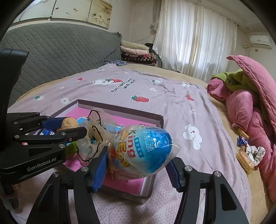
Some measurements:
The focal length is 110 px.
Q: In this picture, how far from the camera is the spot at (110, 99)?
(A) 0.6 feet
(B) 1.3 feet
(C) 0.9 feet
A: B
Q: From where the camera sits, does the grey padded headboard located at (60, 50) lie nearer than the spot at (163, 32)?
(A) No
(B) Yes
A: B
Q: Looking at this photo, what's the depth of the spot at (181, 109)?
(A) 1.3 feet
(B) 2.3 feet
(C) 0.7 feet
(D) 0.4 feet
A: A
